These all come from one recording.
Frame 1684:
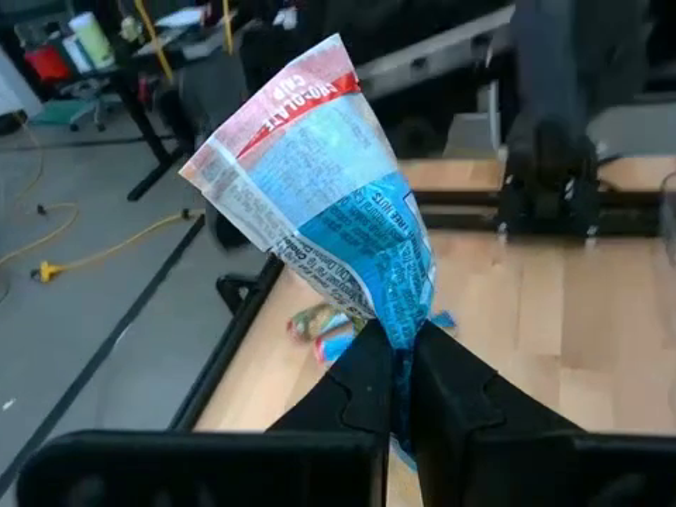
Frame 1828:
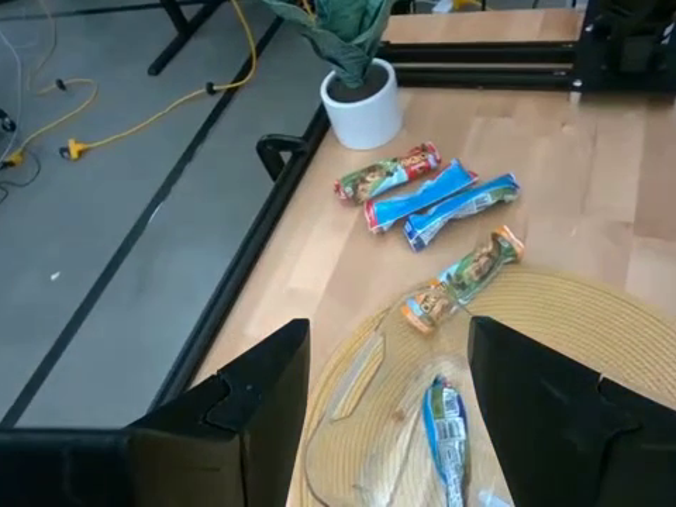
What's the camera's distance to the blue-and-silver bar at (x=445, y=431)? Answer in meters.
0.4 meters.
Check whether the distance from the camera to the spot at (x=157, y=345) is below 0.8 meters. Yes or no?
No.
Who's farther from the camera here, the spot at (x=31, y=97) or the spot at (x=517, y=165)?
The spot at (x=31, y=97).
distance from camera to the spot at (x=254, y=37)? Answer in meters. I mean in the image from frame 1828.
2.7 meters.
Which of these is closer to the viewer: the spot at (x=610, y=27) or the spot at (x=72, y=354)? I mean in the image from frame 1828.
The spot at (x=610, y=27).
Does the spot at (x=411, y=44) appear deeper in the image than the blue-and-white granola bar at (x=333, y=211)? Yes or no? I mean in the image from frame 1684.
Yes.
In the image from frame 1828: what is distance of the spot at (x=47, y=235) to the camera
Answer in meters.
2.2 meters.
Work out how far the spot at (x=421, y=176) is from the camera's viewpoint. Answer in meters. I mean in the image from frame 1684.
0.8 meters.
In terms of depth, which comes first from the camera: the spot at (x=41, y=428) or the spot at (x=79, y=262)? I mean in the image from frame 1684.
The spot at (x=41, y=428).
